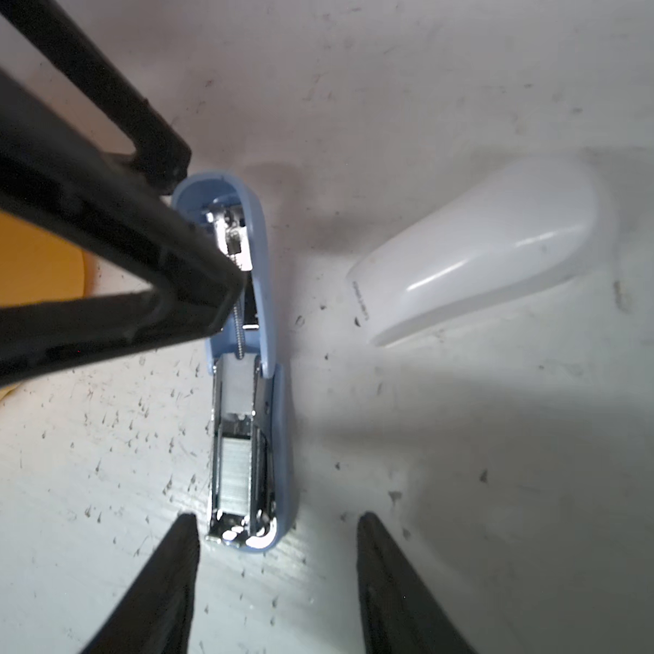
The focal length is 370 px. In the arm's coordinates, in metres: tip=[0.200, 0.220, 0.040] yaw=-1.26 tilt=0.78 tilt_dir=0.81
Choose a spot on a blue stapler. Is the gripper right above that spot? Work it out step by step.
Blue stapler: pixel (279, 431)
Going straight down, the gripper lands at: (310, 503)
Error right in the image ≈ -0.007 m
Error up in the image ≈ 0.022 m
Image right, in the arm's axes = (cos(yaw), sin(yaw)) = (cos(-1.26), sin(-1.26)) = (0.306, -0.952)
Image up, in the arm's axes = (-sin(yaw), cos(yaw)) = (0.952, 0.306)
Move = error right * image right + error up * image up = -0.007 * (0.306, -0.952) + 0.022 * (0.952, 0.306) = (0.019, 0.013) m
Target = tip + move = (0.200, 0.220) + (0.019, 0.013) = (0.219, 0.233) m
Distance to move = sqrt(0.019^2 + 0.013^2) = 0.023 m
Lined up (within 0.02 m)? 0.023 >= 0.02, so no
